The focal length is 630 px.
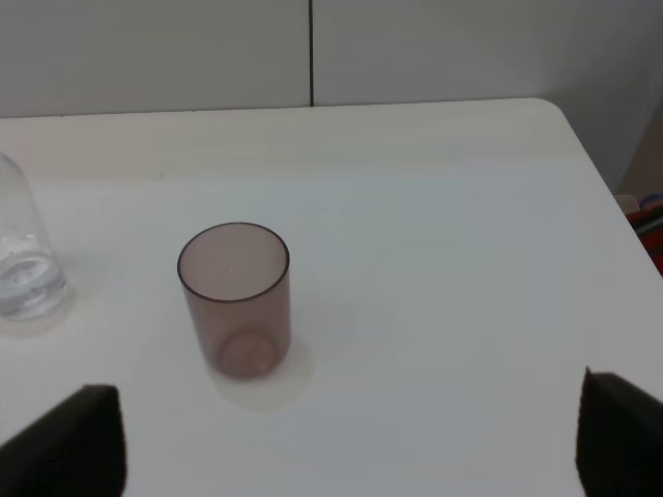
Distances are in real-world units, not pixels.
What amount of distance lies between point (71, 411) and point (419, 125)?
611mm

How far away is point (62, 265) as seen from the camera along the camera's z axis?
51.6 cm

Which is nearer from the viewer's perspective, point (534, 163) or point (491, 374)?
point (491, 374)

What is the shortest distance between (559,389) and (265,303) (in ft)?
0.702

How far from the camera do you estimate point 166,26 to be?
0.630m

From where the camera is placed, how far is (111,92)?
2.224ft

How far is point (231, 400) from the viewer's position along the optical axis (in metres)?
0.428

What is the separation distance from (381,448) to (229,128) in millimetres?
390

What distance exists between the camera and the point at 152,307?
1.598ft

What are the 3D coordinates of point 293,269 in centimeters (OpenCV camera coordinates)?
(-3.3, 1.6, 51.4)

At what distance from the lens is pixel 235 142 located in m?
0.647

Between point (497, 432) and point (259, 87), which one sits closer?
point (497, 432)

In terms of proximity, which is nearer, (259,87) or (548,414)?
(548,414)

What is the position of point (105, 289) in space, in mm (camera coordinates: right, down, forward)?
(-180, 31, 499)

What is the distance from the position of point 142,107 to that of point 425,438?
48.0 cm

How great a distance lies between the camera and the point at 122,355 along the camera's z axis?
455 millimetres

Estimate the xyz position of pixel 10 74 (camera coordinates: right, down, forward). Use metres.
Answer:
(-0.330, -0.180, 0.650)

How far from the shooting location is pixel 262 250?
16.69 inches

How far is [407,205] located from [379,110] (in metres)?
0.167

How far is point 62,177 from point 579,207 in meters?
0.478

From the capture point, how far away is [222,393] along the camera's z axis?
1.416 feet
